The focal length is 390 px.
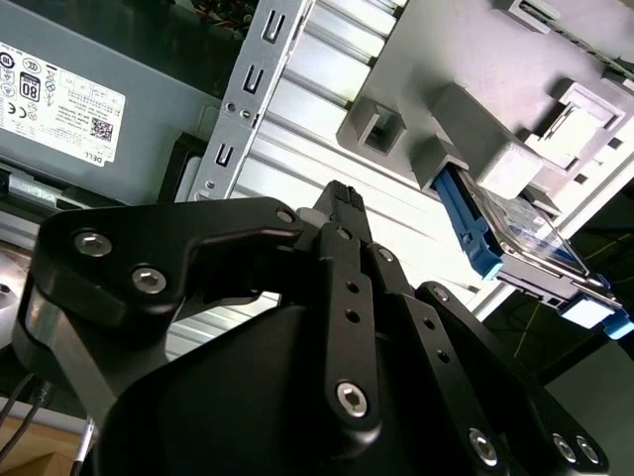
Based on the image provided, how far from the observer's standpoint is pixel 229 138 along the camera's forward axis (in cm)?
17.9

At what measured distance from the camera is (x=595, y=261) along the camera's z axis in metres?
1.450

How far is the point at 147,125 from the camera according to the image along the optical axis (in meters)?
0.191

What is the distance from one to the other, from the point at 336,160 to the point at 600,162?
0.818 ft

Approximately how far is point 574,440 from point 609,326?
0.226 metres

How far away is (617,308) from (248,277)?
266 mm

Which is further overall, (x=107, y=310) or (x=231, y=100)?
(x=231, y=100)

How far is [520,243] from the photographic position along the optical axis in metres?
0.250

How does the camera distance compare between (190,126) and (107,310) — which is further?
(190,126)

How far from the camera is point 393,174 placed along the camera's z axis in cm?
37.7

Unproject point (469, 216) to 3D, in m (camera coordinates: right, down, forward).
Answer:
(0.107, -0.014, 0.271)

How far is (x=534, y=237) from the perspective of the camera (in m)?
0.274

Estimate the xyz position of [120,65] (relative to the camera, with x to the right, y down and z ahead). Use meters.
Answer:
(-0.089, -0.078, 0.177)

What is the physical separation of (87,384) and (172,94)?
0.493ft

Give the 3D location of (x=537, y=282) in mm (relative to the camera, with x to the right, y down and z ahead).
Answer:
(141, 29, 246)

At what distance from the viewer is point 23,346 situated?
0.269 ft

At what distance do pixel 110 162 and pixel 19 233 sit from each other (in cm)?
31.5

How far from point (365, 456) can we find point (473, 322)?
0.063 metres

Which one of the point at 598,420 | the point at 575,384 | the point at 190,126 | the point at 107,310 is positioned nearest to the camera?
the point at 107,310

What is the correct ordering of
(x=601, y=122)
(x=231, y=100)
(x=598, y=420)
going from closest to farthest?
(x=231, y=100) → (x=601, y=122) → (x=598, y=420)

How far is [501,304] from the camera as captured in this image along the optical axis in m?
1.574

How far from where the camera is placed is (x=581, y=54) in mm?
306

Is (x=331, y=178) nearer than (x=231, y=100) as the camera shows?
No
